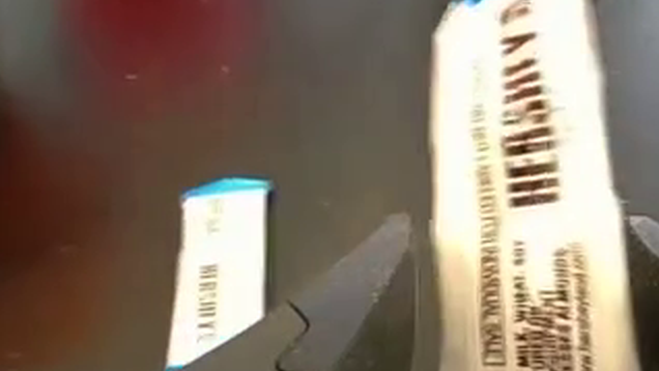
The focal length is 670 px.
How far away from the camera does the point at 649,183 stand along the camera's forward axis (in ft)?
0.873

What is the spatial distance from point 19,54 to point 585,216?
35.2 cm

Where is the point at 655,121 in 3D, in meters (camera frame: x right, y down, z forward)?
(0.149, -0.029, 0.287)

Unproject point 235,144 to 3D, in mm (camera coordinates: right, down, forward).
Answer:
(-41, -19, 310)

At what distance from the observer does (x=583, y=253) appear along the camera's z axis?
8.1cm

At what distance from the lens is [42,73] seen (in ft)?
1.174

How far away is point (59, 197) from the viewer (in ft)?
0.990

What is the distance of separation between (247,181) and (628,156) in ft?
0.539

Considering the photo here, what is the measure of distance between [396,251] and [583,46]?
0.038 metres

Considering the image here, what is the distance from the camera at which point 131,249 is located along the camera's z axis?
0.280 m

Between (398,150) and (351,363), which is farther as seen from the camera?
(398,150)

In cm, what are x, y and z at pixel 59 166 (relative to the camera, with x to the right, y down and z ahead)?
(-11.6, -0.9, 31.4)

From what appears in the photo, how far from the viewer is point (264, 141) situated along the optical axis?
0.309 meters

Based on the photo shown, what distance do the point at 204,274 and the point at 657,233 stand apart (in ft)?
0.634

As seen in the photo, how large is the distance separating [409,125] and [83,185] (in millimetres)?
142

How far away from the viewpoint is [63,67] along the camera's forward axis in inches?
14.17

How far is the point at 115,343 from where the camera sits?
254 mm

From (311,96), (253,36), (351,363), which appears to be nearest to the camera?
(351,363)

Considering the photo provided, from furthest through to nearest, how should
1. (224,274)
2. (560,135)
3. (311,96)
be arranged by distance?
(311,96) > (224,274) > (560,135)

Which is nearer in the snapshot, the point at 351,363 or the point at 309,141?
the point at 351,363

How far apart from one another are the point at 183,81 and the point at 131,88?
25mm

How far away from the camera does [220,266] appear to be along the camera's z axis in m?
0.260
